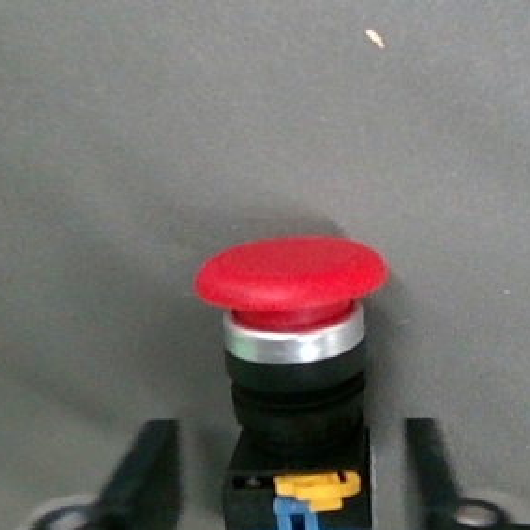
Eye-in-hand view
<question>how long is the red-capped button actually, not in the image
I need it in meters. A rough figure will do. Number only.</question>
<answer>0.04</answer>
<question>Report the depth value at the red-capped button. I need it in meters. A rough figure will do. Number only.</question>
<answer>0.13</answer>
